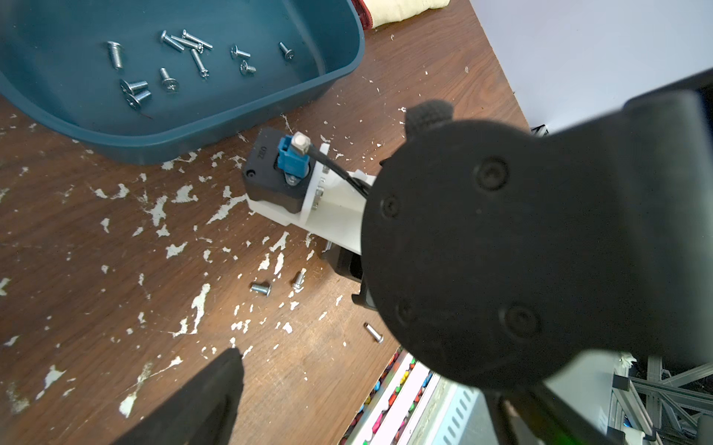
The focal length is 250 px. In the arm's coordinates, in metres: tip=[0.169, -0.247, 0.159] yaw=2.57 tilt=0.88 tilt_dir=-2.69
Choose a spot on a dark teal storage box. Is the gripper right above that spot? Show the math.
Dark teal storage box: at (68, 101)
Where the gripper would land: (270, 319)
Offset right in the picture ≈ -0.146 m
Offset up in the picture ≈ 0.140 m
Picture right, in the arm's axes = (cos(yaw), sin(yaw)) = (cos(2.57), sin(2.57)) = (-0.841, 0.541)
Picture up, in the arm's axes = (-sin(yaw), cos(yaw)) = (-0.541, -0.841)
Move = offset right · picture right + offset up · picture up = -0.146 · (-0.841, 0.541) + 0.140 · (-0.541, -0.841) = (0.047, -0.197) m
New position = tip + move = (0.169, -0.247) + (0.047, -0.197) = (0.216, -0.444) m
Length of the move = √(0.047² + (-0.197)²) = 0.203 m
Lined up (within 0.02 m)? 0.203 ≥ 0.02, so no
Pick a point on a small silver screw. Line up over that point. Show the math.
Small silver screw: at (115, 47)
Where the gripper would land: (270, 319)
Offset right in the picture ≈ -0.130 m
Offset up in the picture ≈ 0.187 m
Picture right, in the arm's axes = (cos(yaw), sin(yaw)) = (cos(2.57), sin(2.57)) = (-0.841, 0.541)
Picture up, in the arm's axes = (-sin(yaw), cos(yaw)) = (-0.541, -0.841)
Move = offset right · picture right + offset up · picture up = -0.130 · (-0.841, 0.541) + 0.187 · (-0.541, -0.841) = (0.008, -0.228) m
New position = tip + move = (0.169, -0.247) + (0.008, -0.228) = (0.177, -0.475) m
Length of the move = √(0.008² + (-0.228)²) = 0.228 m
Lined up already (within 0.02 m)? 0.228 ≥ 0.02, so no
